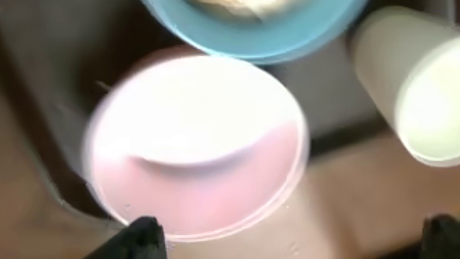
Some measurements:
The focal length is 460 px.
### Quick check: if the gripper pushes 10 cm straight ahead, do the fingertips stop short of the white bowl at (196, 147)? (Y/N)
Y

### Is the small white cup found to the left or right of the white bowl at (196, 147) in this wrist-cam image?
right

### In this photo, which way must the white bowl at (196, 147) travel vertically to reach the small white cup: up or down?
up

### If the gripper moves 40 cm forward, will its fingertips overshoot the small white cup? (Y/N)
Y

